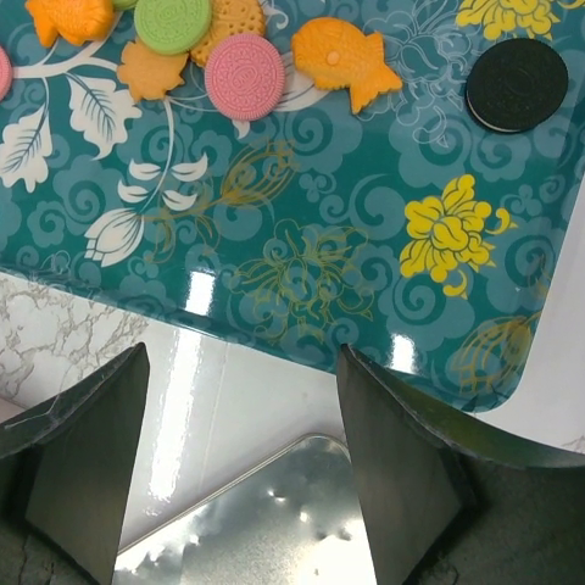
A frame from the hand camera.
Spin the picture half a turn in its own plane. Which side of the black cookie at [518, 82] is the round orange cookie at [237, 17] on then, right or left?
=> right
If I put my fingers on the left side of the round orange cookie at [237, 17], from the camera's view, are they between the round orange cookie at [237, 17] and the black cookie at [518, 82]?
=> no
